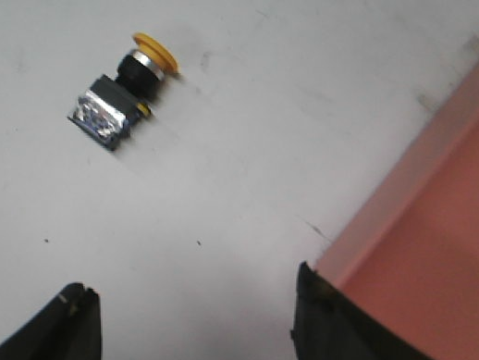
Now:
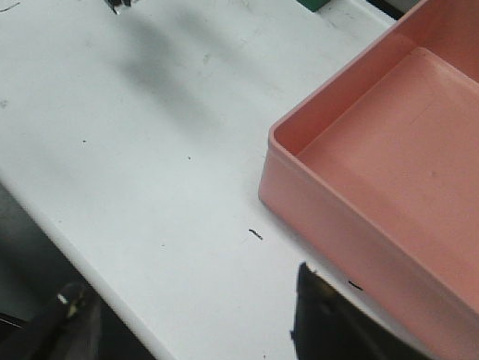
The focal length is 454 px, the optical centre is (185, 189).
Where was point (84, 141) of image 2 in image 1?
[46, 240]
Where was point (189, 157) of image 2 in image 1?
[197, 243]
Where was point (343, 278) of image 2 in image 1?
out of view
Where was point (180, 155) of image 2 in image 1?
[185, 242]
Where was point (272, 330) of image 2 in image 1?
out of view
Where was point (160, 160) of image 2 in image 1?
[157, 255]
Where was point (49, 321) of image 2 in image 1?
on the gripper
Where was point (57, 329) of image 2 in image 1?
on the gripper
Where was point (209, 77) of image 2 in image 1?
[211, 93]
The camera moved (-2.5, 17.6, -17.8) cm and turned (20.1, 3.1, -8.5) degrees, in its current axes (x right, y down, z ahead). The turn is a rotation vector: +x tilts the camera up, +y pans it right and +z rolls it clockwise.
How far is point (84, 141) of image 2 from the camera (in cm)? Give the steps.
In image 1: (46, 240)
Lens distortion: small
Corrected for the turn = (46, 240) rotated by (-20.1, -3.1, 8.5) degrees = (-17, 391)
Shift in y = 391 − 141 = 250 px
Pixels from centre = 391 − 189 = 202 px
Depth = (focal length × move down − pixels from centre × move ahead) ÷ shift = (454 × 17.6 − 202 × (-17.8)) ÷ 250 = (7990.4 − (-3595.6)) ÷ 250 = 11586 ÷ 250 = 46.3 cm
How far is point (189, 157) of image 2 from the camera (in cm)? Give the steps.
In image 1: (197, 243)
Lens distortion: small
Corrected for the turn = (197, 243) rotated by (-20.1, -3.1, 8.5) degrees = (150, 418)
Shift in y = 418 − 157 = 261 px
Pixels from centre = 418 − 189 = 229 px
Depth = (focal length × move down − pixels from centre × move ahead) ÷ shift = (454 × 17.6 − 229 × (-17.8)) ÷ 261 = (7990.4 − (-4076.2)) ÷ 261 = 12066.6 ÷ 261 = 46.2 cm
